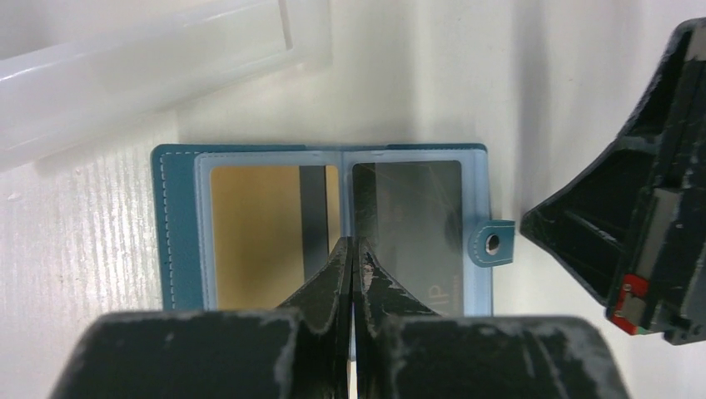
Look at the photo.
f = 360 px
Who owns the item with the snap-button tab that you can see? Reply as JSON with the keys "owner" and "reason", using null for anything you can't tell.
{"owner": null, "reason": "The photo doesn't show who owns it."}
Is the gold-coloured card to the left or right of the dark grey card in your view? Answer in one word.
Left
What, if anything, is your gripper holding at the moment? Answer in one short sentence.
My gripper doesn't appear to be holding anything.
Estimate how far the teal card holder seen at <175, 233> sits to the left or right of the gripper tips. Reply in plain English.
Just about 0.070 m to the left.
